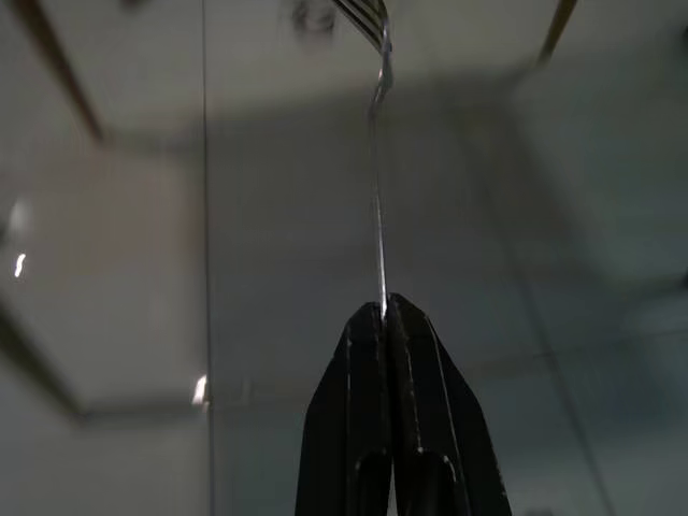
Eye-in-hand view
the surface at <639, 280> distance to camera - 873 mm.
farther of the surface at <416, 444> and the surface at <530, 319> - The surface at <530, 319>.
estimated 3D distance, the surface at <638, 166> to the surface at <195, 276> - 994 mm.
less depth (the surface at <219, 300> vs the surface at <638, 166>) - The surface at <219, 300>.
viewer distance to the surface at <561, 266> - 881 mm.
